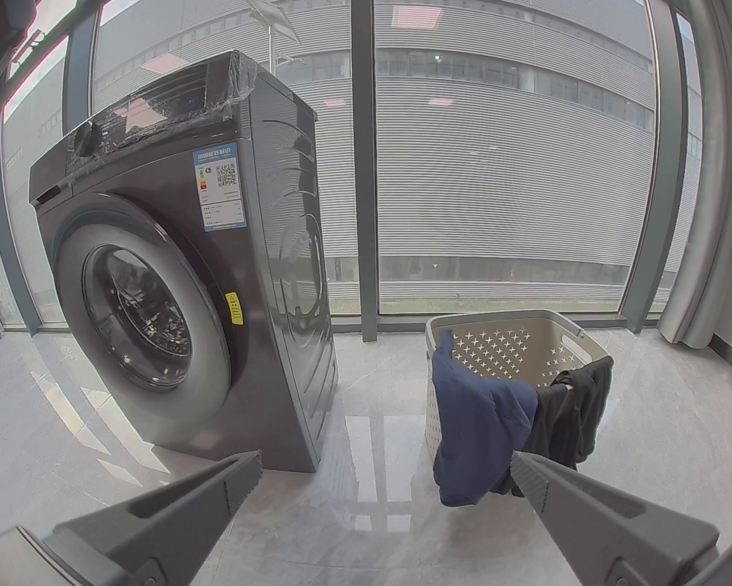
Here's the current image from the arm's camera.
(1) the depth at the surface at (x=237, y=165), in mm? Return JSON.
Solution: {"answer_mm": 306}
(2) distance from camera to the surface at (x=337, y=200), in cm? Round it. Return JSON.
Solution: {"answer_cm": 105}
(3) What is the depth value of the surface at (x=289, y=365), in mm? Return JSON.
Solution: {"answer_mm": 458}
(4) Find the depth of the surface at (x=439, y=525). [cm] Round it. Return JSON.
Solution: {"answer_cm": 44}
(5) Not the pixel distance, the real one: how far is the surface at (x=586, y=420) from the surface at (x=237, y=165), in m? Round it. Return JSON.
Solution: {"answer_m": 0.73}
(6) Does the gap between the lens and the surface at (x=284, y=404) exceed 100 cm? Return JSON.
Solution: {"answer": false}
